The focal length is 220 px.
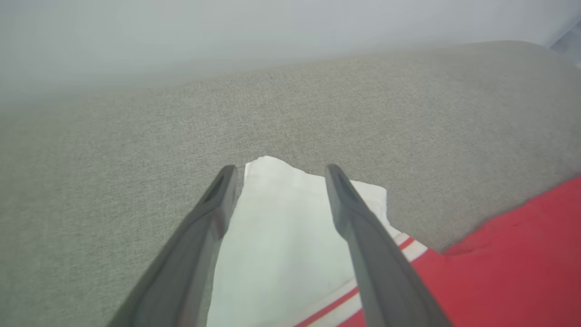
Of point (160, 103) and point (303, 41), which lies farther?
point (303, 41)

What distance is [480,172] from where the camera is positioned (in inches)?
8.69

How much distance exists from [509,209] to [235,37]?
1.431ft

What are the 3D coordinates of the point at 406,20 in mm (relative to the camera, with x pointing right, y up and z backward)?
(253, 290, -471)

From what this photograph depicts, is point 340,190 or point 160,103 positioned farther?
point 160,103

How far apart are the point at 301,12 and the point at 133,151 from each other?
34.8 centimetres

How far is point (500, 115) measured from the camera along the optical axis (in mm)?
273

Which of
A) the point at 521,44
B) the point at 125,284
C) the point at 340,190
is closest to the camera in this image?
the point at 340,190

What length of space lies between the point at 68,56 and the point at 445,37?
2.554 feet

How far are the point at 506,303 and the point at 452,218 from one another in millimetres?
70

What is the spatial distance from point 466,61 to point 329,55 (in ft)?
0.81

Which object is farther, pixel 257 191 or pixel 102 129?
pixel 102 129

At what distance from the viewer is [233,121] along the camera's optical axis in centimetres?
23.2

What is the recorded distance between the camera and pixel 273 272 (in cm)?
15.9

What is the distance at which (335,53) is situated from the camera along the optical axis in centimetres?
48.2

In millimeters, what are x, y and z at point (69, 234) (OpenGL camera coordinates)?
(-165, -60, -161)

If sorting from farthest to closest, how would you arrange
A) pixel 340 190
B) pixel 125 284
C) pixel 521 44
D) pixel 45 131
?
pixel 521 44 → pixel 45 131 → pixel 125 284 → pixel 340 190

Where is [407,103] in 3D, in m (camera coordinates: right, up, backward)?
(0.143, 0.062, -0.268)

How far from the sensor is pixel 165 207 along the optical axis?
17.7cm

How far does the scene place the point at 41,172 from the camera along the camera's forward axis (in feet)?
0.62

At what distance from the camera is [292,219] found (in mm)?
180

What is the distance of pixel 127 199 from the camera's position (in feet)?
0.59

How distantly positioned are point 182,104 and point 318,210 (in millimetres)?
184
